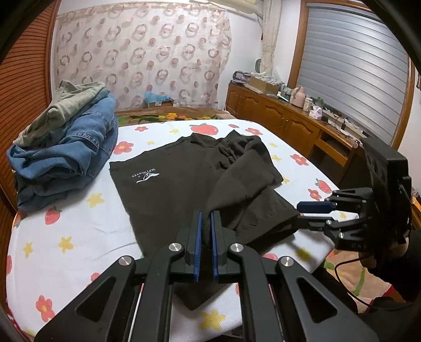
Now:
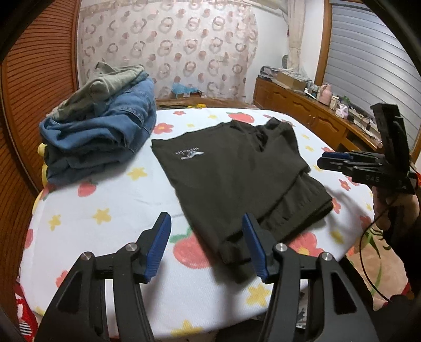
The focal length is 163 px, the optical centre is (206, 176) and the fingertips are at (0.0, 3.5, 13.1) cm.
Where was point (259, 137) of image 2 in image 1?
[221, 151]
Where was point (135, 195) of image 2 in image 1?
[93, 223]
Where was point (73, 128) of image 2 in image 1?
[35, 156]
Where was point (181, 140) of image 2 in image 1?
[138, 161]
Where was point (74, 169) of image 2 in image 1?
[40, 197]
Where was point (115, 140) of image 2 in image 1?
[71, 169]
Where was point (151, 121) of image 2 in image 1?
[110, 141]
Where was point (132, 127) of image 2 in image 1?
[87, 155]
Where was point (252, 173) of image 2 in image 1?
[208, 197]
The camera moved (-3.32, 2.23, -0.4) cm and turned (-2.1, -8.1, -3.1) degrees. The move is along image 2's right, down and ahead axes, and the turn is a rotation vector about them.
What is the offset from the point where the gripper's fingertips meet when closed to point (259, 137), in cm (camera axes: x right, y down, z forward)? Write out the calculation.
Same point in image 1: (221, 151)
Lens distortion: too large to triangulate
Depth by eye: about 30.4 cm
Right of the camera: about 10.4 cm
Down from the camera: about -7.6 cm
Offset = (right, down, depth) - fingertips = (10.4, -7.6, 30.4) - (0.0, 3.5, 13.1) = (10.4, -11.1, 17.3) cm
Would the fingertips close on that exact spot? no
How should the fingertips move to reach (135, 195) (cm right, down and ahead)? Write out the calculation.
Same point in image 1: (93, 223)
Lens distortion: too large to triangulate
Depth by eye: about 18.8 cm
Right of the camera: about -8.9 cm
Down from the camera: about 2.4 cm
Offset = (right, down, depth) - fingertips = (-8.9, 2.4, 18.8) - (0.0, 3.5, 13.1) = (-8.9, -1.1, 5.7) cm
Would the fingertips close on that exact spot? no
